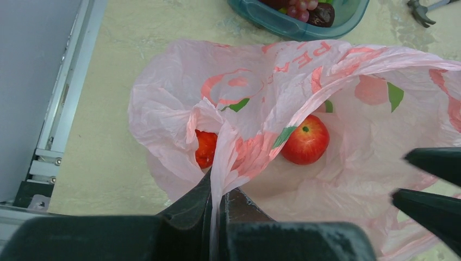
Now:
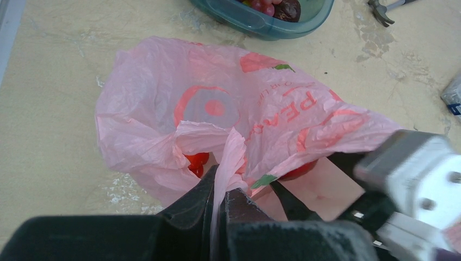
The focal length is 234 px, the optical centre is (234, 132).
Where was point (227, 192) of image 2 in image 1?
on the gripper
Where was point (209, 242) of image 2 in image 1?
on the gripper
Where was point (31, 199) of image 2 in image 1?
[102, 172]
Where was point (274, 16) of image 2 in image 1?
[308, 21]
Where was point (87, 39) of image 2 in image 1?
[146, 44]
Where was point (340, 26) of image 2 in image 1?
[375, 28]
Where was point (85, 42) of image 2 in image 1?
[145, 46]
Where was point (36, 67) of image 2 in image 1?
[108, 67]
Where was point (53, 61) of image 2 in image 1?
[120, 62]
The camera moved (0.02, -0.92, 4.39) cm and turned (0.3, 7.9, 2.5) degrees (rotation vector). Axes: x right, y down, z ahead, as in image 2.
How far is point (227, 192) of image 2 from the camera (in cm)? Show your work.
Same point in image 1: it moves with the camera, so can't triangulate
Depth ≈ 10.1 cm
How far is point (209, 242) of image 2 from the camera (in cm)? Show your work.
Same point in image 1: it moves with the camera, so can't triangulate
Depth ≈ 8.4 cm
